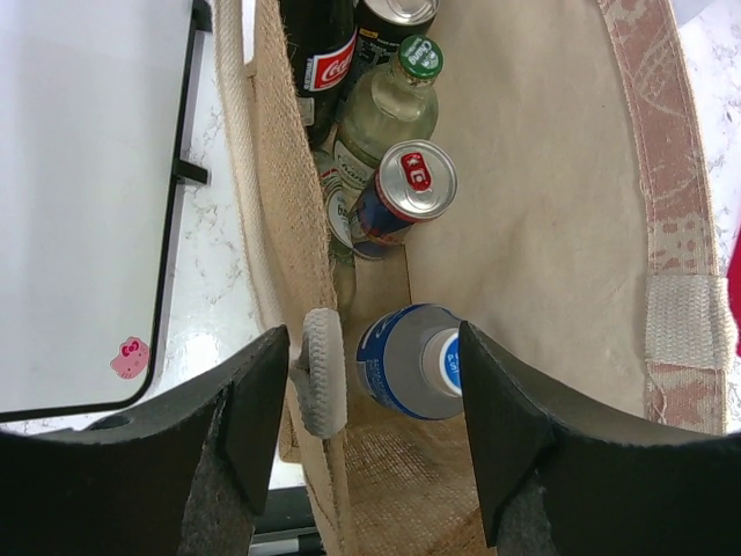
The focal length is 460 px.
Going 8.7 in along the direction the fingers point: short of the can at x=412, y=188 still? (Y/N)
N

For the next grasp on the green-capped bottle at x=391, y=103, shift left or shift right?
Right

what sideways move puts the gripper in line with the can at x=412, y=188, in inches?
0.9 in right

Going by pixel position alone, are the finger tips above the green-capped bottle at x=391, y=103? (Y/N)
N

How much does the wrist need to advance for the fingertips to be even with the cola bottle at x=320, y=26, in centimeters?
18.9 cm

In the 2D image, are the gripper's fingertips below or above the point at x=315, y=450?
Above

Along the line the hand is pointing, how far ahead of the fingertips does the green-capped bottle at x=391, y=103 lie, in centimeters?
18.6 cm

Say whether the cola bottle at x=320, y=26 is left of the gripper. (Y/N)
Y

